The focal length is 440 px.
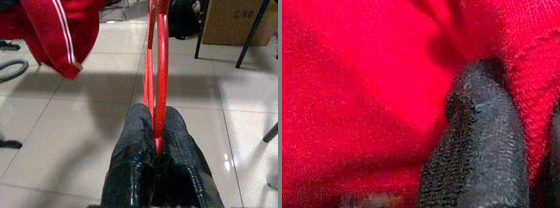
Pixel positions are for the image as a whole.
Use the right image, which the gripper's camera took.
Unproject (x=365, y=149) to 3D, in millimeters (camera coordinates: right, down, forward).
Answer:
(-12, 10, 101)

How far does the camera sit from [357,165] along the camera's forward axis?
4.07 inches

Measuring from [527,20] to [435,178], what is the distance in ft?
0.095

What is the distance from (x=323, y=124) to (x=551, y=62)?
0.057 metres

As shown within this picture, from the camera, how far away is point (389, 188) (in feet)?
0.341

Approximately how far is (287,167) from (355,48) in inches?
1.21

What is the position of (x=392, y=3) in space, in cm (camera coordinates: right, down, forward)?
(-0.7, -2.7, 11.5)

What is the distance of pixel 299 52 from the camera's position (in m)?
0.104

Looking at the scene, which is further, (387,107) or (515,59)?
(387,107)

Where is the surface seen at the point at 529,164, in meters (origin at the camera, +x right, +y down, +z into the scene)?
(0.017, 0.010, 0.068)

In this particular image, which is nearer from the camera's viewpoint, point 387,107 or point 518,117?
point 518,117

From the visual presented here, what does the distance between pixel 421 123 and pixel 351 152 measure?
0.058 ft

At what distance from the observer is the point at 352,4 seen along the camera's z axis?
0.106 meters

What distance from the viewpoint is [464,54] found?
113 millimetres

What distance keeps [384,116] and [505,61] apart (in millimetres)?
35

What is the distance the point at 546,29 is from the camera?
0.067m

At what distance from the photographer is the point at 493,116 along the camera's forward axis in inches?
2.59

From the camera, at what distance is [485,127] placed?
0.065 meters

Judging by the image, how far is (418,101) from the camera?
0.330 ft

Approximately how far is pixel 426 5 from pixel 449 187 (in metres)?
0.072
